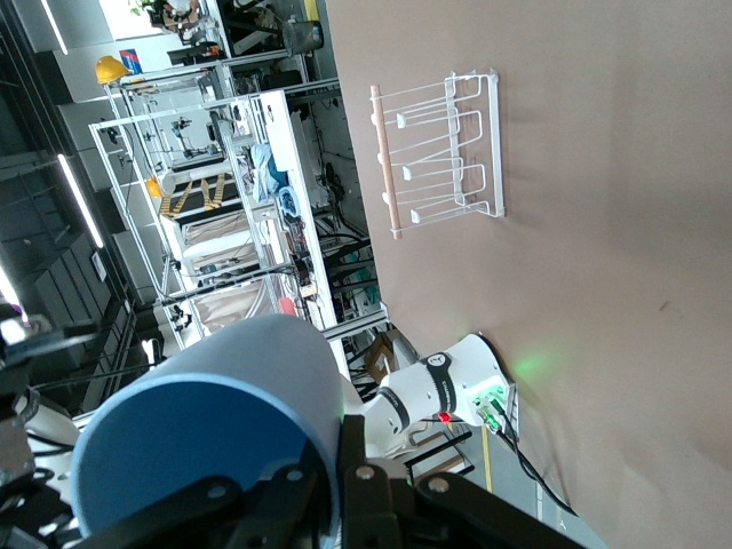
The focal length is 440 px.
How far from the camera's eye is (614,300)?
0.585 meters

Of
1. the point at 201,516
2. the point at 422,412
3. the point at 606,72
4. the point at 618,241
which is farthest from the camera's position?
the point at 422,412

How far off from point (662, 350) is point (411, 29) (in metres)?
0.719

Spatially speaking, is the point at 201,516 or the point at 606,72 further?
the point at 606,72

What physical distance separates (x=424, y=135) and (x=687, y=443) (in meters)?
0.684

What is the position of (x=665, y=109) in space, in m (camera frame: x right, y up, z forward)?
(0.302, 0.170, 0.446)

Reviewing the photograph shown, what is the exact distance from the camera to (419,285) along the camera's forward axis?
1232mm

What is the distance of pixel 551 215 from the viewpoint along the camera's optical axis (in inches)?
25.59

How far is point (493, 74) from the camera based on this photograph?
0.669 metres

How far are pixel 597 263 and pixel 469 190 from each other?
308 mm

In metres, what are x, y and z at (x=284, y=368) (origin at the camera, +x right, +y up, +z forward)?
(-0.028, -0.030, 0.145)

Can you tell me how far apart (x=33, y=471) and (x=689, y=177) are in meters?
0.704

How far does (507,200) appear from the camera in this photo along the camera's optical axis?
2.429ft

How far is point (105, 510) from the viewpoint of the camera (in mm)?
137

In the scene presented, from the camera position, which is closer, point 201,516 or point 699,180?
point 201,516

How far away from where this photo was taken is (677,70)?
42.5cm

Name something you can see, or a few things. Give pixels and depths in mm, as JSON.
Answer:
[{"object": "cup", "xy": [217, 435], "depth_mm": 189}]

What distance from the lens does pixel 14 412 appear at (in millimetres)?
428
